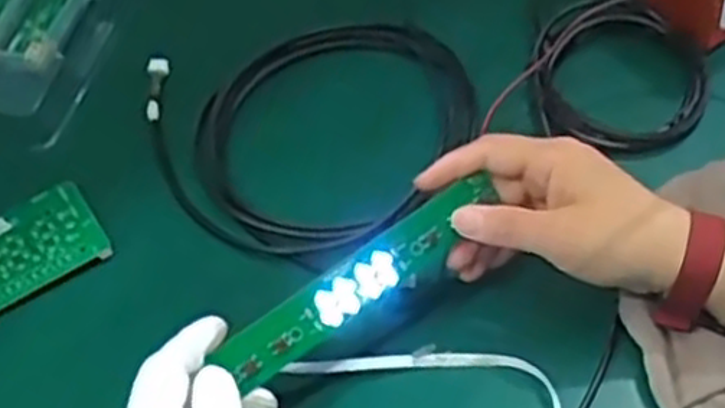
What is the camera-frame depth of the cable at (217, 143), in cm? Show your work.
Edge pixels: (143, 116), (477, 116)
Physical span across the view ≈ 21.0 cm
Span in the image = 477 - 143 = 334 px
Focal length ≈ 940 px
Depth = focal length · physical span / span in the image = 940 · 21.0 / 334 = 59.1 cm
